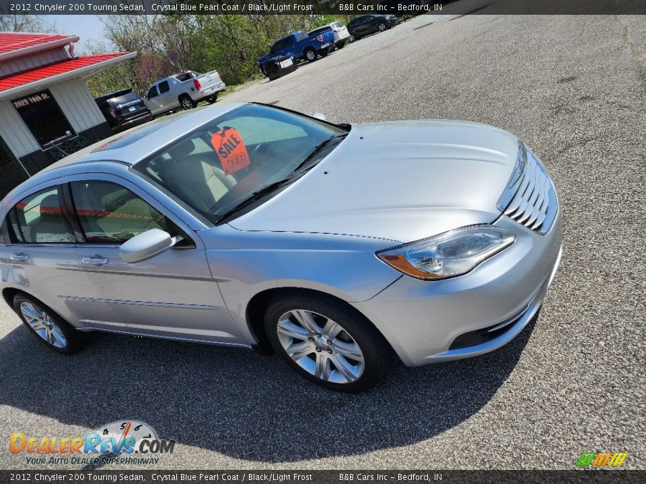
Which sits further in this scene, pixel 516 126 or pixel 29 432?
pixel 516 126

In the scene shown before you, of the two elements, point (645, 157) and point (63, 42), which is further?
point (63, 42)

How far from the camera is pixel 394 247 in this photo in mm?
2455

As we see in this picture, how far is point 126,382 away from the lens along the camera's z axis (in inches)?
151

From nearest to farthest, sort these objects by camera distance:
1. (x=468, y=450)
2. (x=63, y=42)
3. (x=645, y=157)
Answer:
(x=468, y=450), (x=645, y=157), (x=63, y=42)

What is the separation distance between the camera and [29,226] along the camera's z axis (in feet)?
13.3

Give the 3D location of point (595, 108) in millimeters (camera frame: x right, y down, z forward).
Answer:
(3559, -1742, 6305)

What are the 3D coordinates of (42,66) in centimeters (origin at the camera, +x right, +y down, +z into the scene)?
(-998, -625, 1717)

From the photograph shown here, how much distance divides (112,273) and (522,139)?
5018mm

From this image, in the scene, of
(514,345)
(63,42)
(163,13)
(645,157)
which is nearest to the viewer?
(514,345)

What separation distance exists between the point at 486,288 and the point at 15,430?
3.64 metres

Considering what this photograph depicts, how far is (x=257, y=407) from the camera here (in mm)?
3166

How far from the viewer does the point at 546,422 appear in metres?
2.45

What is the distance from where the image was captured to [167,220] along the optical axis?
308 centimetres

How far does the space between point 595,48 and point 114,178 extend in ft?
31.4

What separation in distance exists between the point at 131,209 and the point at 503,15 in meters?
18.7

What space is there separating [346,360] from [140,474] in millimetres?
1454

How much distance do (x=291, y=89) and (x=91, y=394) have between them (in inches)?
540

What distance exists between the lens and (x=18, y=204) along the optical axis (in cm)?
411

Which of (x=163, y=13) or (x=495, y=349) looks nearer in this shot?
(x=495, y=349)

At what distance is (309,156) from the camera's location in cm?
359

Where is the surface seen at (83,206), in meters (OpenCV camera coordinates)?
(-1.77, -0.27, 3.58)

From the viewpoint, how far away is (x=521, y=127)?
6.42 m
